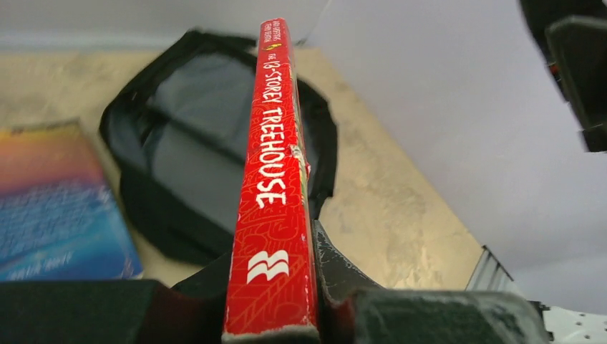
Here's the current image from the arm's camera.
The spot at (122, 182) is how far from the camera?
Maybe 13.1in.
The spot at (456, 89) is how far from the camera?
Maybe 27.0in.
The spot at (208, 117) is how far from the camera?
Maybe 17.9in.
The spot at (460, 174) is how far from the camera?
Maybe 29.0in.
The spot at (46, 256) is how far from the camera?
Maybe 11.6in.
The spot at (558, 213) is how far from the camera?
Maybe 25.0in.
